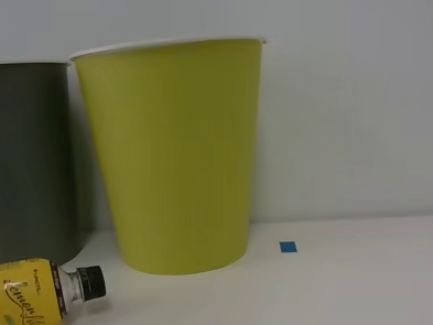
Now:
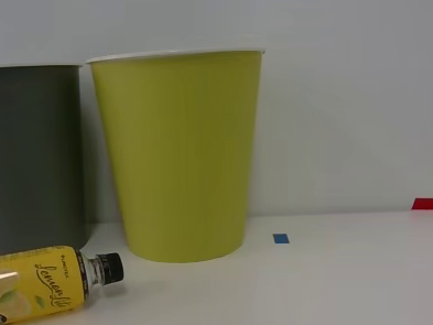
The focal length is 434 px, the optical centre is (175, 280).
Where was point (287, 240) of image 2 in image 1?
[294, 249]
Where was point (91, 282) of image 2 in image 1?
[70, 299]
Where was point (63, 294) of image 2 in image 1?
[35, 313]
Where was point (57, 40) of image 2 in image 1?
[47, 37]
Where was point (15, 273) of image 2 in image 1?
out of view
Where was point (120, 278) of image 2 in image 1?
[103, 293]
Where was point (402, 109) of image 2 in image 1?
[424, 103]
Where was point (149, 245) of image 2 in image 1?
[141, 255]
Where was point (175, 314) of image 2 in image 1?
out of view
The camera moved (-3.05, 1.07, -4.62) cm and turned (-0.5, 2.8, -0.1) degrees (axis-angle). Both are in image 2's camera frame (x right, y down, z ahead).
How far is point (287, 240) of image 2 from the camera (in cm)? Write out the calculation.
Match in image 1: (294, 249)
Lens distortion: small
Corrected for the turn = (294, 249) rotated by (0.5, -2.8, 0.1) degrees = (272, 246)
Shift in x = 272 - 287 = -15 px
Pixels from centre = 272 - 175 = 97 px
Depth = (focal length * move right - pixels from centre * move ahead) / shift = (434 * (-3.05) - 97 * (-4.62)) / (-15) = (-1323.7 - (-448.14)) / (-15) = -875.56 / (-15) = 58.4 cm
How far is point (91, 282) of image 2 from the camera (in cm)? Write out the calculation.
Match in image 1: (70, 299)
Lens distortion: small
Corrected for the turn = (70, 299) rotated by (0.5, -2.8, 0.1) degrees = (47, 295)
Shift in x = 47 - 91 = -44 px
Pixels from centre = 47 - 175 = -128 px
Depth = (focal length * move right - pixels from centre * move ahead) / shift = (434 * (-3.05) - (-128) * (-4.62)) / (-44) = (-1323.7 - 591.36) / (-44) = -1915.06 / (-44) = 43.5 cm
